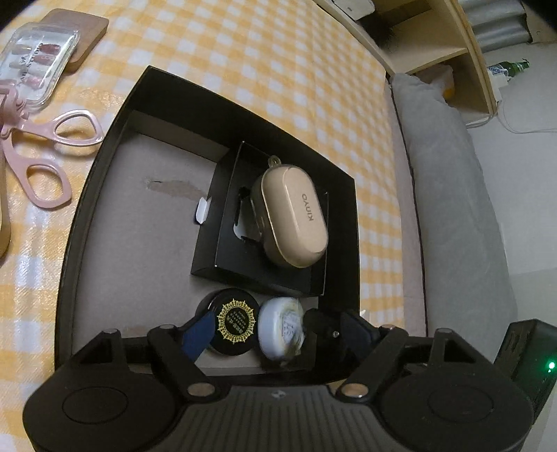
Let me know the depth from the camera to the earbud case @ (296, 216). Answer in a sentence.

Measured from the camera, the earbud case @ (296, 216) is 6.5 inches away.

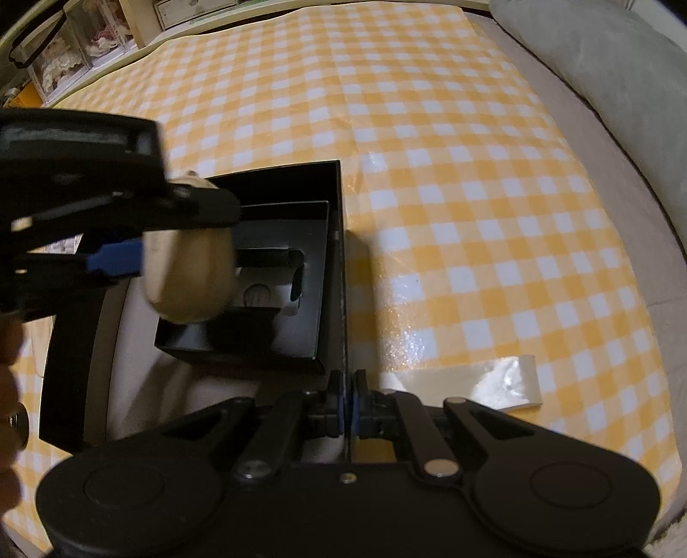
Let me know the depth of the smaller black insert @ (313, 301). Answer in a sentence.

Measured from the camera, the smaller black insert @ (313, 301) is 6.9 inches away.

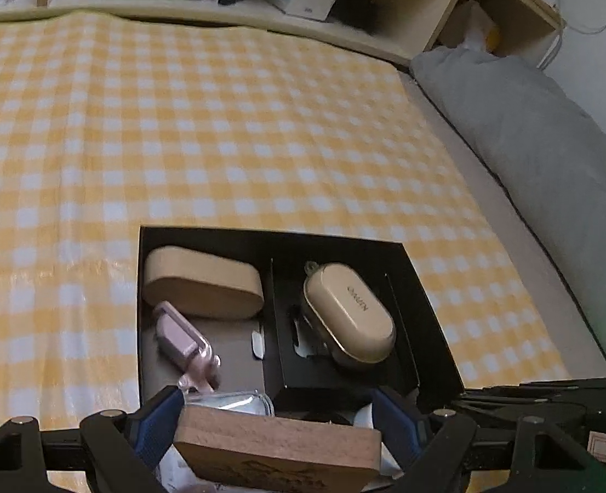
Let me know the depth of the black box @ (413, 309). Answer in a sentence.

Measured from the camera, the black box @ (413, 309) is 11.3 inches away.

